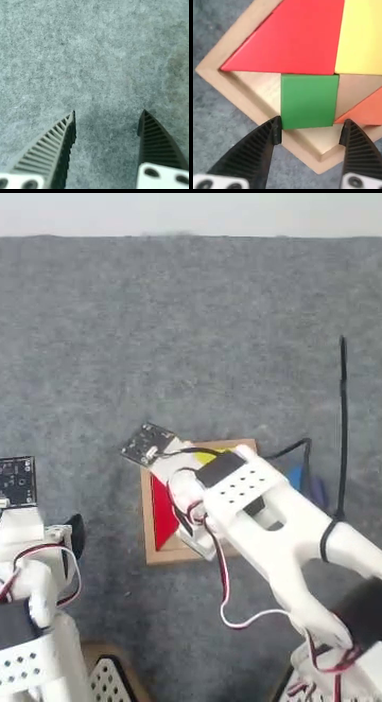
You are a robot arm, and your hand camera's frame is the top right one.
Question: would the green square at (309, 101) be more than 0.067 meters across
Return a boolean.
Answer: false

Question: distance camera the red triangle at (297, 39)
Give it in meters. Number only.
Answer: 0.103

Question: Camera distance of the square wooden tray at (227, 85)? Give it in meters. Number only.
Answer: 0.116

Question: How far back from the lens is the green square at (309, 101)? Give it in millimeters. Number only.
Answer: 118

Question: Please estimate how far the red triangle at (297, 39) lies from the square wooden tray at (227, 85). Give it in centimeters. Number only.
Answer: 5.4

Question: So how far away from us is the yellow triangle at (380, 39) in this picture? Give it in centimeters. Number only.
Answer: 10.4

